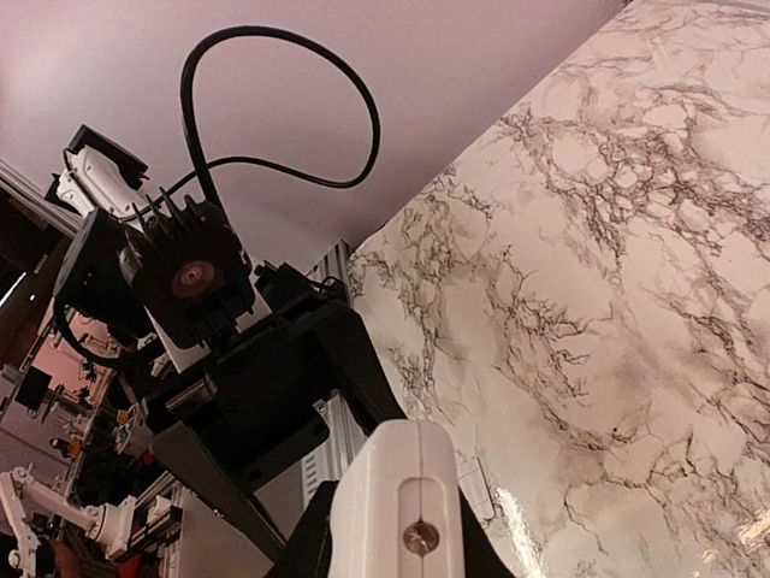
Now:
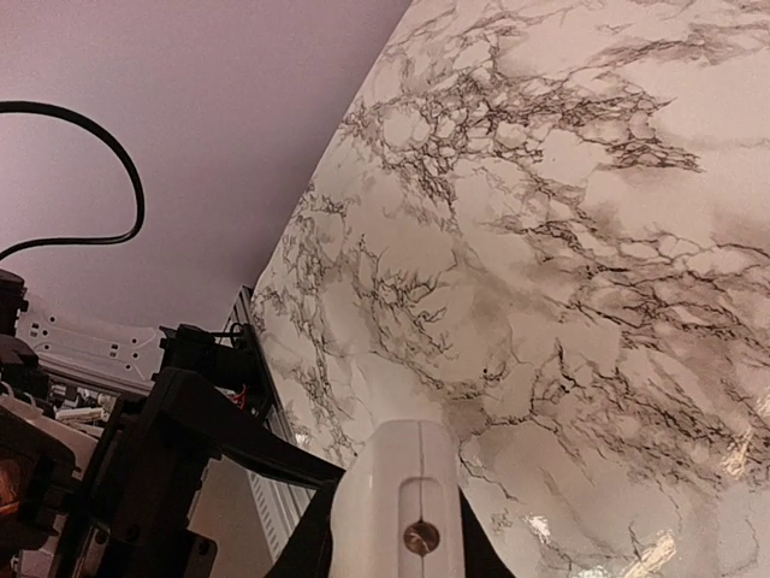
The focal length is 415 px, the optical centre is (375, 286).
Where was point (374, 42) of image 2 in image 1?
[550, 52]
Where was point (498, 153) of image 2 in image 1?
[678, 229]
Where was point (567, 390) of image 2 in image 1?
[685, 474]
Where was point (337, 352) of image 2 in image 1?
[451, 351]
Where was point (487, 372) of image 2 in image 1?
[617, 432]
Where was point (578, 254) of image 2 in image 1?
[730, 358]
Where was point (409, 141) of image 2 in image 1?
[582, 173]
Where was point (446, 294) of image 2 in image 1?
[594, 343]
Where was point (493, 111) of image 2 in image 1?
[681, 184]
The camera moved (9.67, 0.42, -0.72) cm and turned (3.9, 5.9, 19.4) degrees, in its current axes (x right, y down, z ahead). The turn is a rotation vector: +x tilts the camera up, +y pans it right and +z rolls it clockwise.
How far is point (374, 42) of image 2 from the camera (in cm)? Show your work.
Match in image 1: (550, 52)
Lens distortion: too large to triangulate
Depth by eye ≈ 64.7 cm
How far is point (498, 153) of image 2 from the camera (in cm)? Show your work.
Match in image 1: (678, 229)
Lens distortion: too large to triangulate
Depth by eye ≈ 31.9 cm
